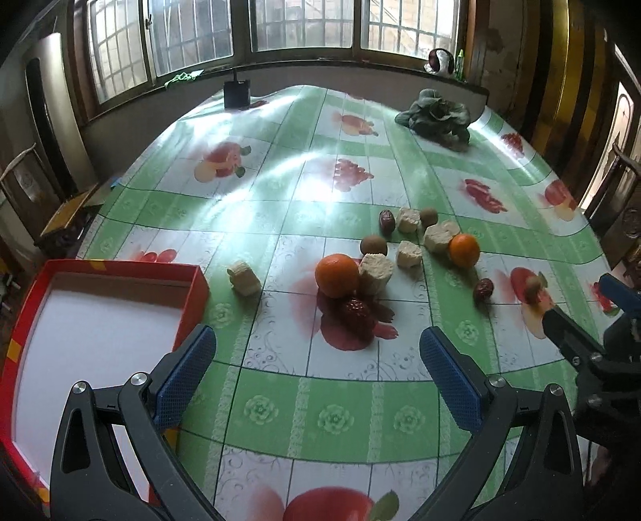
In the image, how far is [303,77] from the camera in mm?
1010

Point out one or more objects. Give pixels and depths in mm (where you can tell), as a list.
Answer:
- glossy tablecloth (320, 192): 296 mm
- barred windows (304, 28)

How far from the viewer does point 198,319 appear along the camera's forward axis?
0.18 meters

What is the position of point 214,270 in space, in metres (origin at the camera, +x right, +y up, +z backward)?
(-0.097, -0.008, -0.219)

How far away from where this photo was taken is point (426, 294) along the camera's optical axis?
0.20 m

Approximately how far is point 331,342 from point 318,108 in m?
0.47

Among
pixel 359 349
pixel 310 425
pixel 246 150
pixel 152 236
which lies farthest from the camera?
pixel 246 150

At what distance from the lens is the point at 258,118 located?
0.38 metres

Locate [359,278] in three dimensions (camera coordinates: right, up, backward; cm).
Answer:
(3.2, -1.3, -18.9)

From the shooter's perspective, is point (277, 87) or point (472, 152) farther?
point (277, 87)

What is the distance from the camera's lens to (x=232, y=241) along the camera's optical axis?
24.4 cm

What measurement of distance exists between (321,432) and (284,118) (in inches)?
18.38

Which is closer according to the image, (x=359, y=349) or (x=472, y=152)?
(x=359, y=349)

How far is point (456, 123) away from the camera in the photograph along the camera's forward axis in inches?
16.62

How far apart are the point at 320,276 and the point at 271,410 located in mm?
103

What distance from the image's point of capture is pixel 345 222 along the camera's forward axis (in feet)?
0.85

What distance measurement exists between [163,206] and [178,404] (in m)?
0.29

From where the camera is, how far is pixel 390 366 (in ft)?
0.53
